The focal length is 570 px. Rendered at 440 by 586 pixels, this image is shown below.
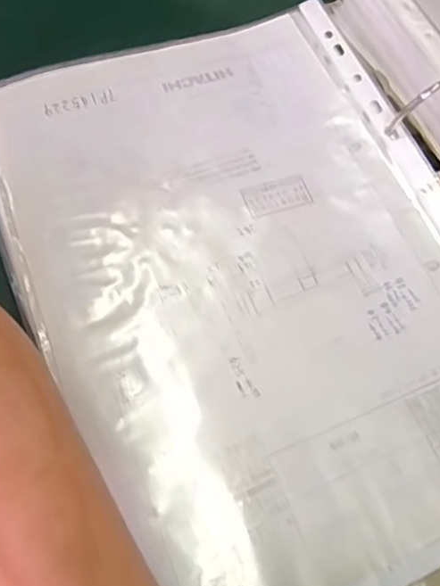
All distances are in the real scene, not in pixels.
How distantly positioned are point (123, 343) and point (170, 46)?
195 millimetres

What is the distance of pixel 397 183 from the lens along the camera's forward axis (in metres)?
0.332

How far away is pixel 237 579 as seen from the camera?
0.844 feet

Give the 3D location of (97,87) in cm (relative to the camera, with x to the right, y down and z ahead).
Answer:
(-7.5, -12.6, 33.0)

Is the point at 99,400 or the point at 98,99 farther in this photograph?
the point at 98,99

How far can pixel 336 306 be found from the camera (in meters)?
0.309

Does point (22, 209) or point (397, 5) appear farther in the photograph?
point (397, 5)

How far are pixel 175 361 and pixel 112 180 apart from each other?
0.105 meters

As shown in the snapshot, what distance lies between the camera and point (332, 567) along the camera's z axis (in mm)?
267

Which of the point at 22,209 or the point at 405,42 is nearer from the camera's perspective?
the point at 22,209

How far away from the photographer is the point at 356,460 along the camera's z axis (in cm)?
28.3

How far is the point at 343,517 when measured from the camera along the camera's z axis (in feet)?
0.900

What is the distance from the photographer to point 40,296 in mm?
286

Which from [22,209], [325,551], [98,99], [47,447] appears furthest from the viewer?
[98,99]

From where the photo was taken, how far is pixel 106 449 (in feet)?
0.872

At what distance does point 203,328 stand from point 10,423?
4.46 inches

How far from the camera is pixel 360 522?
275 millimetres

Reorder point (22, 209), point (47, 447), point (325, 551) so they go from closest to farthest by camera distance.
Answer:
point (47, 447) < point (325, 551) < point (22, 209)

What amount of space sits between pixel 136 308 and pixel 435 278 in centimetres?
15.9

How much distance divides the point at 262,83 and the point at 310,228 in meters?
0.104

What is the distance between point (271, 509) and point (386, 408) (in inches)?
2.86

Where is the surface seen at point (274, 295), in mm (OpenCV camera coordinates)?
(27, -1, 306)

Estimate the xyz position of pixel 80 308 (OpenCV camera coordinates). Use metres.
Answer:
(-0.070, 0.006, 0.285)
